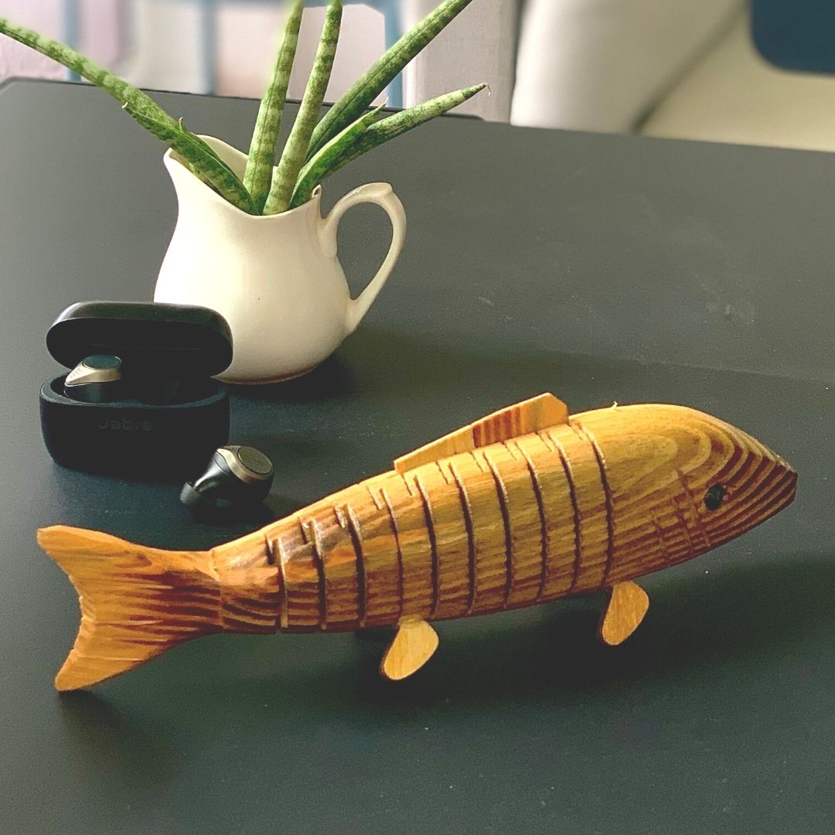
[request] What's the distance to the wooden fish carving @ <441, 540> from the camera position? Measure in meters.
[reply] ~0.504 meters
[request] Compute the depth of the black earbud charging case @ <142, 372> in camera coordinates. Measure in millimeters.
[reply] ~596 millimeters
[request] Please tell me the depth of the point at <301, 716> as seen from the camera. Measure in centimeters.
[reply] ~51.6 centimeters
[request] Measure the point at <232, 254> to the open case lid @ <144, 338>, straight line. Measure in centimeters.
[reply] ~5.6 centimeters
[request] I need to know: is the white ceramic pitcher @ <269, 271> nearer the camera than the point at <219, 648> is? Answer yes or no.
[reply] no
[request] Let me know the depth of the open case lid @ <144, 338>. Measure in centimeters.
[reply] ~59.0 centimeters
